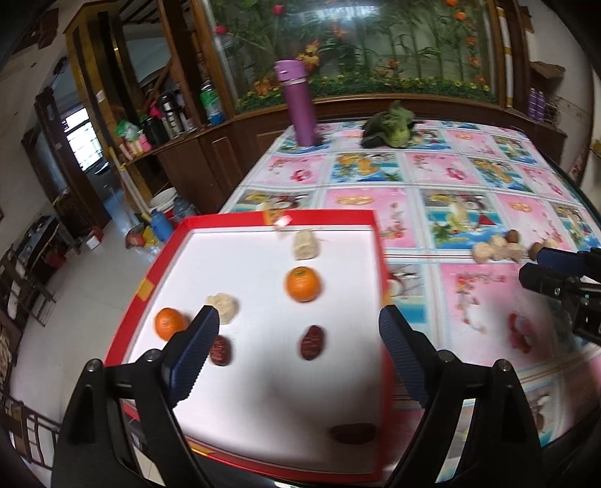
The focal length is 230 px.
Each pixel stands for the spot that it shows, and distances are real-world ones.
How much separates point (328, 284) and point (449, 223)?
17.7 centimetres

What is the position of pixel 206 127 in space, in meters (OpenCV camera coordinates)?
(-0.578, -0.759, 1.241)

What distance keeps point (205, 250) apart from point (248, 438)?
22.5 centimetres

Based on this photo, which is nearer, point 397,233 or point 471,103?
point 397,233

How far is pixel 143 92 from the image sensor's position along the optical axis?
1345 millimetres

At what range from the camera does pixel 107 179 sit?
9.147 ft

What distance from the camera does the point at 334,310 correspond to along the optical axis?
0.639 feet

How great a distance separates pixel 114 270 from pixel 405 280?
7.508 ft

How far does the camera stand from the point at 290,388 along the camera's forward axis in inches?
5.93

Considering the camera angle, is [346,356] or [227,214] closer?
[346,356]

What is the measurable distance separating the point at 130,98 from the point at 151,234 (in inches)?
50.13

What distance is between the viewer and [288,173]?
16.45 inches

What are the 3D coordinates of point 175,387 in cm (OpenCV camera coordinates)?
(-4.2, 4.8, 6.0)

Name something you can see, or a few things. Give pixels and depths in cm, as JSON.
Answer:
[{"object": "leafy green vegetable", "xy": [390, 125], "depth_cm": 38.0}, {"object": "purple flask", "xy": [298, 105], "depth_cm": 44.4}, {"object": "red-rimmed tray", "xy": [280, 217], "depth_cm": 26.7}, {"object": "bright cartoon tablecloth", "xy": [443, 176], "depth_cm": 31.9}]

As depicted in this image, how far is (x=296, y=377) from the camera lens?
156 millimetres

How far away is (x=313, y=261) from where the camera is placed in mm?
241

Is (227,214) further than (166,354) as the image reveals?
Yes

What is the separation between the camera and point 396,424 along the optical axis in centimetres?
11.6
